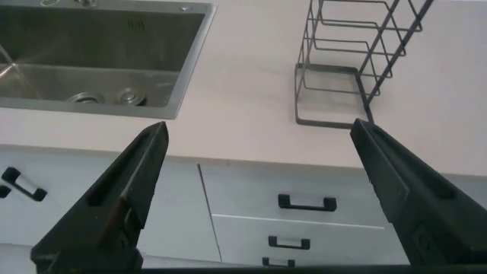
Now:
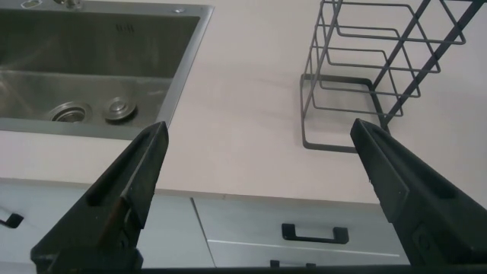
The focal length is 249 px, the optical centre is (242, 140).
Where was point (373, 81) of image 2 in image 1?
[358, 69]
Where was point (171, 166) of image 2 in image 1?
[183, 138]
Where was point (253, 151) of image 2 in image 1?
[252, 126]
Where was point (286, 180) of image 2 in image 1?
[281, 148]
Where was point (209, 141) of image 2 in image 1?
[215, 119]
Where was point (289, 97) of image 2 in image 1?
[284, 83]
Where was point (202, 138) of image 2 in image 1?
[209, 116]
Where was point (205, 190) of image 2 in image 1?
[212, 156]
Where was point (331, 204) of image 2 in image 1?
[319, 168]
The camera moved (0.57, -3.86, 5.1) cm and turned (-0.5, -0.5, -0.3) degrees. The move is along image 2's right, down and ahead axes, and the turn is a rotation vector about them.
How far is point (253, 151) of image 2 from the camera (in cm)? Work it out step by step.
Same point in image 1: (252, 126)
Lens distortion: small
With the camera's turn undone = (252, 126) rotated by (0.5, 0.5, 0.3) degrees = (254, 124)
Disparity in y = 124 - 151 = -27 px
Pixels from centre = 124 - 140 = -16 px
Depth = (focal length * move down - pixels from centre * move ahead) / disparity = (249 * (-3.86) - (-16) * 5.1) / (-27) = (-961.14 - (-81.6)) / (-27) = -879.54 / (-27) = 32.6 cm
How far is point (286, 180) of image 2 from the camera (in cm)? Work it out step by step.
Same point in image 1: (281, 148)
Lens distortion: small
With the camera's turn undone = (281, 148) rotated by (0.5, 0.5, 0.3) degrees = (283, 146)
Disparity in y = 146 - 180 = -34 px
Pixels from centre = 146 - 140 = 6 px
Depth = (focal length * move down - pixels from centre * move ahead) / disparity = (249 * (-3.86) - 6 * 5.1) / (-34) = (-961.14 - 30.6) / (-34) = -991.74 / (-34) = 29.2 cm
